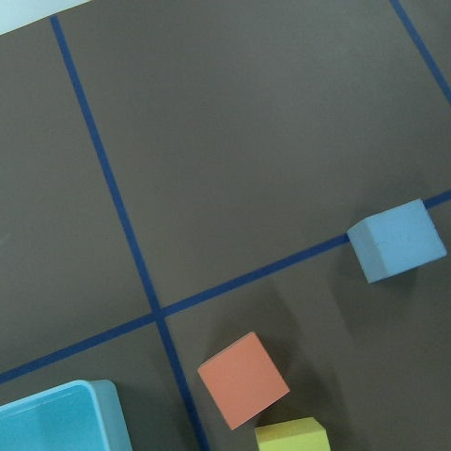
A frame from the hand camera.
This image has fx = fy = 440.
The physical width of the orange cube at column 242, row 380 comes out to 6.3 cm.
